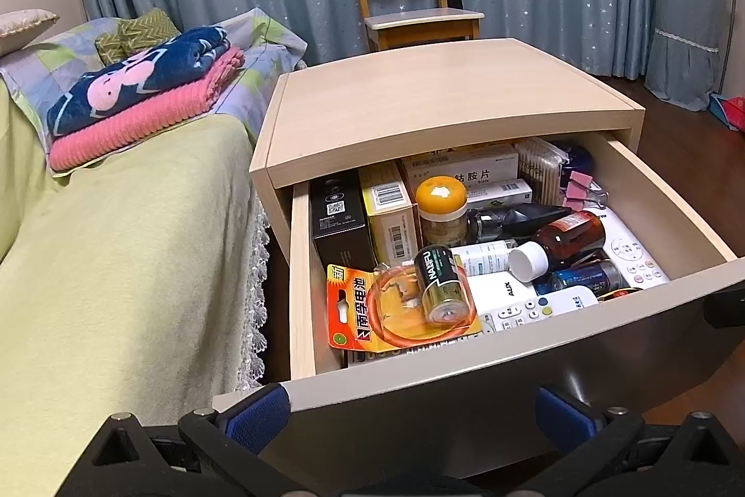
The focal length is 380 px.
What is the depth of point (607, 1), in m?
1.213
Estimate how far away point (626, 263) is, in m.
0.302
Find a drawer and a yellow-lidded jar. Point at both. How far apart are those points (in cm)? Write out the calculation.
Drawer: at (453, 409), depth ≈ 14.3 cm
Yellow-lidded jar: at (439, 197), depth ≈ 28.1 cm
Offset across the image ≈ 12.0 cm
Depth offset = 28.1 - 14.3 = 13.8 cm
Total distance = sqrt(offset across the image^2 + depth offset^2) = sqrt(12.0^2 + 13.8^2) = 18.3 cm
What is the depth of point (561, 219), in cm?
30.1
